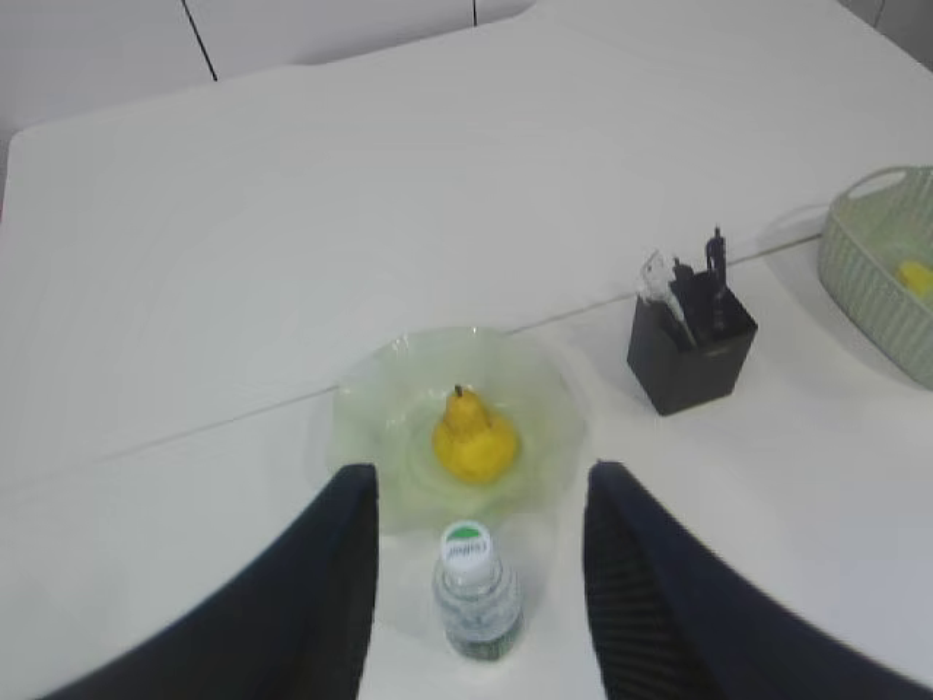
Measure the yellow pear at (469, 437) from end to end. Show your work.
Actual size ~ 6.9 cm
Edges: (444, 417), (506, 468)
Size in the image = sqrt((506 - 444)**2 + (468 - 417)**2) = 80 px
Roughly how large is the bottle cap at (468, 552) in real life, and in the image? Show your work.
Actual size ~ 3.1 cm
Edges: (440, 552), (493, 552)
Size in the image = 493 - 440 = 53 px
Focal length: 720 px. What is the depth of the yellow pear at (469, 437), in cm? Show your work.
Depth = focal length * actual size / size in the image = 720 * 6.9 / 80 = 62.1 cm
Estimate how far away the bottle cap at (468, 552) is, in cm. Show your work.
Depth = focal length * actual size / size in the image = 720 * 3.1 / 53 = 42.1 cm
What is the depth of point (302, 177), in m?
0.922
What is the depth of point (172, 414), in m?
0.710
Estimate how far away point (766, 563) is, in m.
0.576
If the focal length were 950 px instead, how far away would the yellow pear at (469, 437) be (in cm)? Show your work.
Depth = focal length * actual size / size in the image = 950 * 6.9 / 80 = 81.9 cm
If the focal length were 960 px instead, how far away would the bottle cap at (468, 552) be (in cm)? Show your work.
Depth = focal length * actual size / size in the image = 960 * 3.1 / 53 = 56.2 cm
